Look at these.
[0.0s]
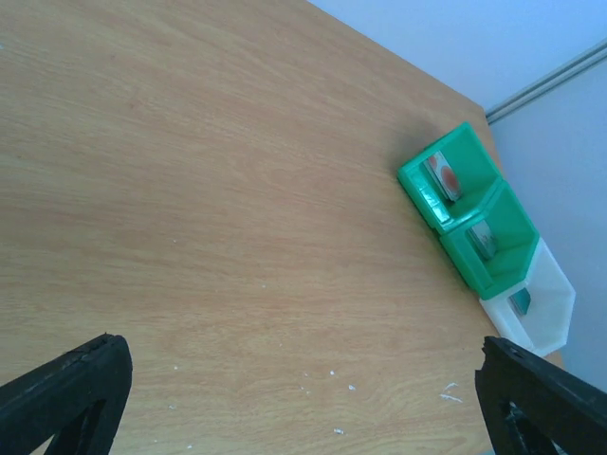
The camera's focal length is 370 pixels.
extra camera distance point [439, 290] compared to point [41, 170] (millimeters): 252
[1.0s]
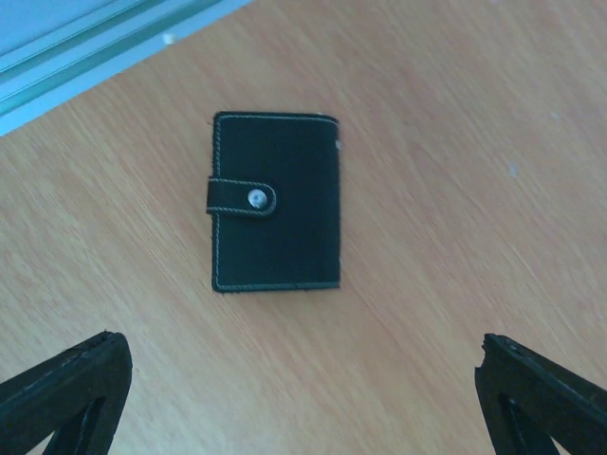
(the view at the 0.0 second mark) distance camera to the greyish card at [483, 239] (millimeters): 660
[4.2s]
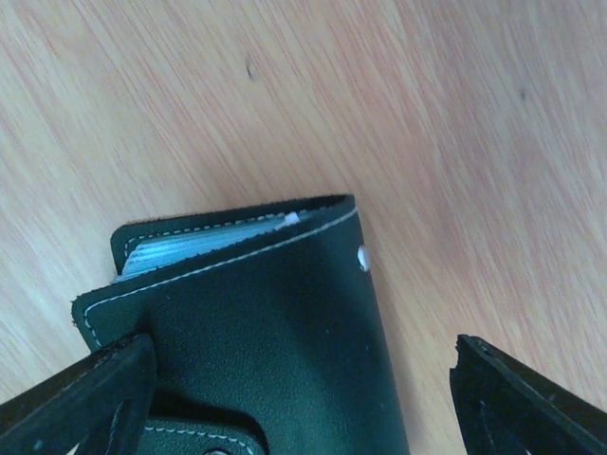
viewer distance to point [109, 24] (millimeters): 98
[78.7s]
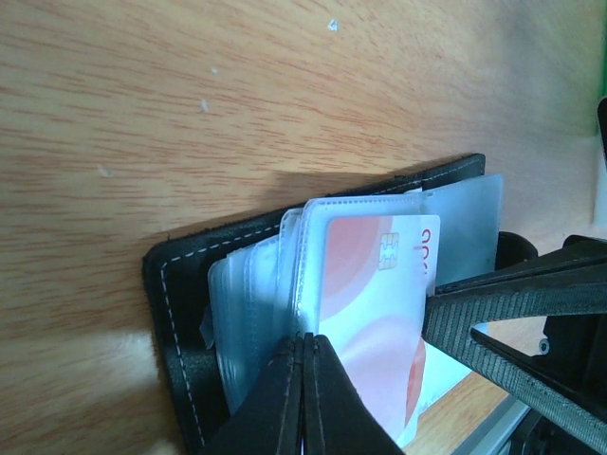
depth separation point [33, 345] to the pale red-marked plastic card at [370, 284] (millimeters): 47
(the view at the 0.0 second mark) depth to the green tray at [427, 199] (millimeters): 550
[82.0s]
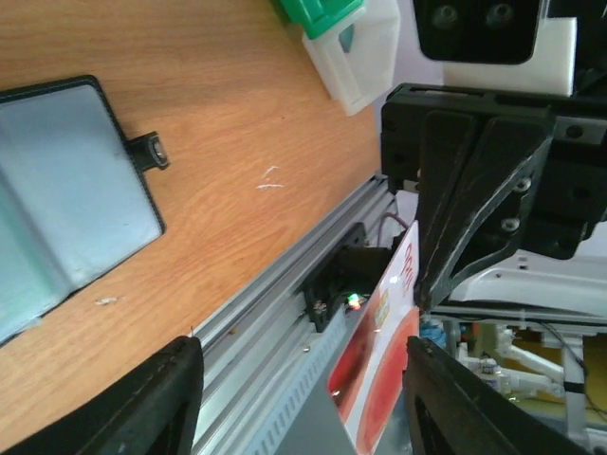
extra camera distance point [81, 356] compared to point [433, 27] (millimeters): 66
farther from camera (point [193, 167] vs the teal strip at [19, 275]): point [193, 167]
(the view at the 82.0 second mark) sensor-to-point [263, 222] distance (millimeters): 361
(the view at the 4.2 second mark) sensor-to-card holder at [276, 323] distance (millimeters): 92
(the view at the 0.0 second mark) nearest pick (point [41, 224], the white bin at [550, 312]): point [41, 224]
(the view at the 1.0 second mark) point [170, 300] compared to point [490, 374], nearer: point [490, 374]
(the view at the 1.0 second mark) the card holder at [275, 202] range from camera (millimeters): 218
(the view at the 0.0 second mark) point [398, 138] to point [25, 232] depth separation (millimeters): 358
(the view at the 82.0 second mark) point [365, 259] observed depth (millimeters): 466
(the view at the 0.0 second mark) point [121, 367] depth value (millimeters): 90
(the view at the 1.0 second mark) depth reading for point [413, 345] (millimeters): 240
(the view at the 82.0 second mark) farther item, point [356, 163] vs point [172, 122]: point [356, 163]
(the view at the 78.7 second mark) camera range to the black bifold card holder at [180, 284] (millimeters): 76
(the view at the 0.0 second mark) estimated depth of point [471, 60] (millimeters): 788
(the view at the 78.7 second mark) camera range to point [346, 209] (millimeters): 102
